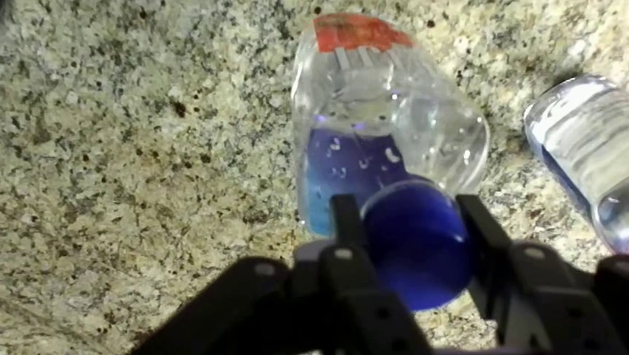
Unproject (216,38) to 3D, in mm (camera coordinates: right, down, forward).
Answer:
(-66, -93, 365)

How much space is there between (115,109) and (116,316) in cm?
15.9

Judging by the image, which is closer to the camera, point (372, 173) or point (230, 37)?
point (372, 173)

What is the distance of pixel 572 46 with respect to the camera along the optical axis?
1.181 ft

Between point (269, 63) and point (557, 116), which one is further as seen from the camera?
point (269, 63)

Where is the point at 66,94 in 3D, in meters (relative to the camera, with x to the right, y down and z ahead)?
(-0.177, -0.059, 0.385)

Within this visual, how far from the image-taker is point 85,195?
42.2cm

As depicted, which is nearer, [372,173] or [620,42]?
[372,173]

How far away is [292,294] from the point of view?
120 mm

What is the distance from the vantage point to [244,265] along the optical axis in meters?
0.121

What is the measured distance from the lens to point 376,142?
7.49 inches

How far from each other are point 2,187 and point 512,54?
1.282 feet

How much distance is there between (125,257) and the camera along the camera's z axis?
0.449m

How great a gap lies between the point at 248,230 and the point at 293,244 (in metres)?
0.038

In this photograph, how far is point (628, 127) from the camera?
0.284m

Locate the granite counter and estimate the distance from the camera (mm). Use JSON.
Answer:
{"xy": [95, 136], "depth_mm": 399}

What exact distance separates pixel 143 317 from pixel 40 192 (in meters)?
0.127

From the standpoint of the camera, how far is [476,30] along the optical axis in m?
0.357
